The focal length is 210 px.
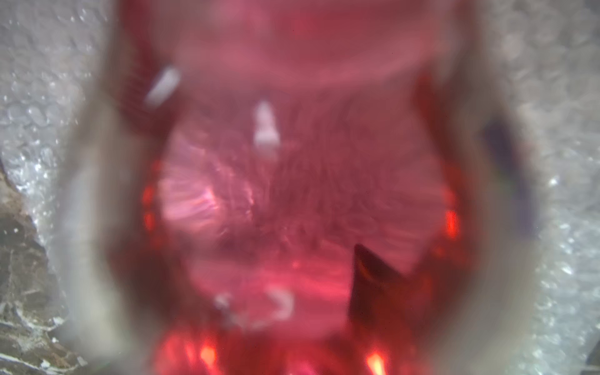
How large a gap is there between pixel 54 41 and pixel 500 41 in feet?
0.607

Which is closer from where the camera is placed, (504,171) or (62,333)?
(504,171)

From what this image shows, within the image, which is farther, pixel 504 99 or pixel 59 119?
pixel 59 119

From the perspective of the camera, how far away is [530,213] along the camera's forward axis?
92mm

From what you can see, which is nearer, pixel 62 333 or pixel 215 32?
pixel 215 32

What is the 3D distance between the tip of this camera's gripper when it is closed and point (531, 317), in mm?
118

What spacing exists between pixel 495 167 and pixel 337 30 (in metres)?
0.084

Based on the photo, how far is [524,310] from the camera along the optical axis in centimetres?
10.5

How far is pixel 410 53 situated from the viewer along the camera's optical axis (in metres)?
0.080

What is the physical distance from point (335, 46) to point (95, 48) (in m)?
0.106

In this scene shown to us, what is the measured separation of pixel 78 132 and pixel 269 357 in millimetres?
135

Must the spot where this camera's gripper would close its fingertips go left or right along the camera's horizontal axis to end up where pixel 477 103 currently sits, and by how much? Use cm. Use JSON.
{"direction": "right", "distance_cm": 6.9}

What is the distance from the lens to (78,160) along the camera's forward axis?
0.112 m

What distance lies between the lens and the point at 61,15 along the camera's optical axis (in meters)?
0.091

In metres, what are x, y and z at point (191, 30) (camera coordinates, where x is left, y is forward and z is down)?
(0.045, 0.087, -0.060)

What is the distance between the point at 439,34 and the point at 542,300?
127 millimetres

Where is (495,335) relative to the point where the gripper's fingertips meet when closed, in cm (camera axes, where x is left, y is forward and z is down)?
(-10.4, 1.6, 2.3)

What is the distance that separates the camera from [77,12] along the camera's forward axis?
0.090 meters

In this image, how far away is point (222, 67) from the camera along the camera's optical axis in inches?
3.54

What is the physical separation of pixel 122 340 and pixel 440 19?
0.252 m

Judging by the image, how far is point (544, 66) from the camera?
0.250ft

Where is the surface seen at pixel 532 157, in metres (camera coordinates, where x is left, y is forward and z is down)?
(-0.095, 0.085, -0.011)

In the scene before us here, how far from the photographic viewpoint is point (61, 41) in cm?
9.5

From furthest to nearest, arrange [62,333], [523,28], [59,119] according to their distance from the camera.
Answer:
[62,333] → [59,119] → [523,28]

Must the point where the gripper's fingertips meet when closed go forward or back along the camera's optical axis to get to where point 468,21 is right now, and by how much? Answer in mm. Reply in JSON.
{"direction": "back", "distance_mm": 20}

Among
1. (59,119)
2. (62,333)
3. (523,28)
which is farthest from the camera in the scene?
(62,333)

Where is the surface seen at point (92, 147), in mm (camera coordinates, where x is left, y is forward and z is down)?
(107, 109, -19)
